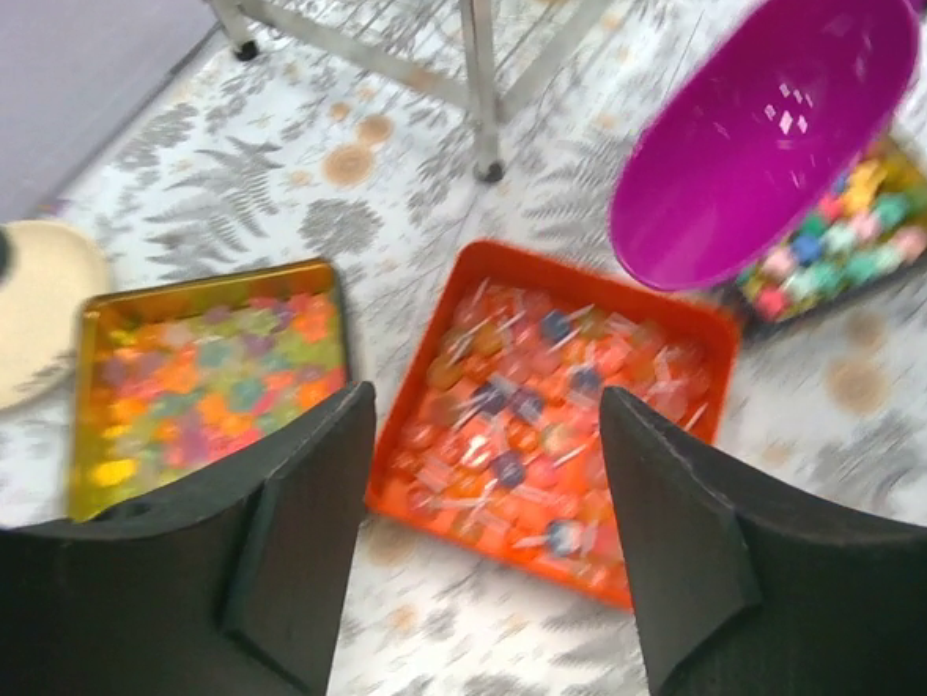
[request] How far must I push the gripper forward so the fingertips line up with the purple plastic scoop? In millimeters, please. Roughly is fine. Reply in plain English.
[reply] 110 millimeters from the fingertips.
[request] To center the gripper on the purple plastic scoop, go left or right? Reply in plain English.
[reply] Easy: right.
